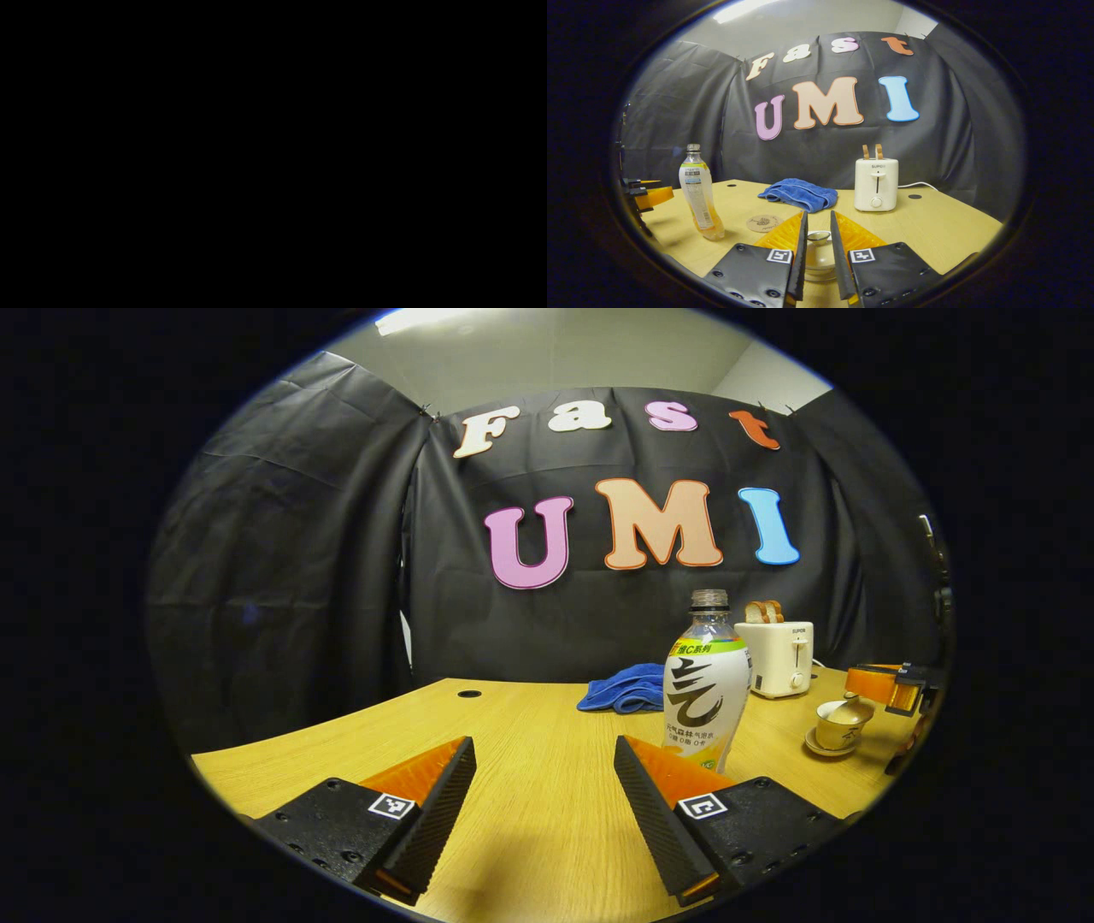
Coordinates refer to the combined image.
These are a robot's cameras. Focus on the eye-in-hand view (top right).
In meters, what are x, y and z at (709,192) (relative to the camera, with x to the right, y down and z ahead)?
(-0.206, 0.073, 0.180)

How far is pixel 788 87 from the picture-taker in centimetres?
81.9

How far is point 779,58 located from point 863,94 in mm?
853

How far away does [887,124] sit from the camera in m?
0.641

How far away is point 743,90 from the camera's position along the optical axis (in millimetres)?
987

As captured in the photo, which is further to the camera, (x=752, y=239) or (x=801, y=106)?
(x=801, y=106)

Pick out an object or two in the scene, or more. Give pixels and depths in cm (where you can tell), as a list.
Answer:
- white toaster (875, 184): 36.6 cm
- crumpled blue towel (800, 194): 45.4 cm
- teacup lid (818, 236)
- water bottle (701, 193)
- round coaster (764, 223): 29.7 cm

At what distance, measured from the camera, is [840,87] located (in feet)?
2.310

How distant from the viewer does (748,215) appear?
34.0cm

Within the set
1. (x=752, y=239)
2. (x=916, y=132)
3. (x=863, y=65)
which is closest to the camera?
(x=752, y=239)

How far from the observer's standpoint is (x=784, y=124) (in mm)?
845

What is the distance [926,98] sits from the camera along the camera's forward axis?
0.533m

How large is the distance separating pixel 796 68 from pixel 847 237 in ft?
3.595

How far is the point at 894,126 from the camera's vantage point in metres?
0.628

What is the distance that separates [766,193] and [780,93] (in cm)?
75.9

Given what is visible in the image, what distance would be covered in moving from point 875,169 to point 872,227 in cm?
17.9

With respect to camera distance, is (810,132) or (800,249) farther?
(810,132)

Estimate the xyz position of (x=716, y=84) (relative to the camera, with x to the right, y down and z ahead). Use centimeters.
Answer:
(-98.3, -77.0, 82.8)
